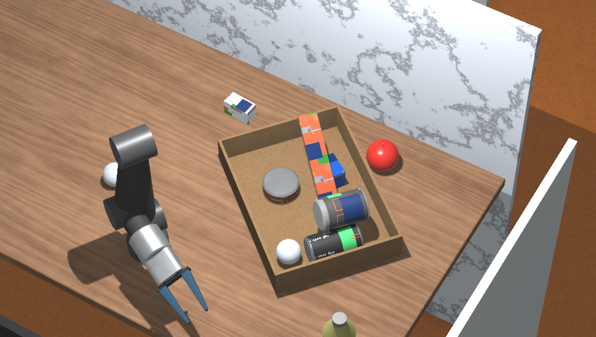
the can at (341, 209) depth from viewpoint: 3.5 m
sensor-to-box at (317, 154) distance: 3.6 m
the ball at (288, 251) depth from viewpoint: 3.5 m
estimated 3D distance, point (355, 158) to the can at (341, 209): 0.2 m
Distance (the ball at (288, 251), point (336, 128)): 0.4 m
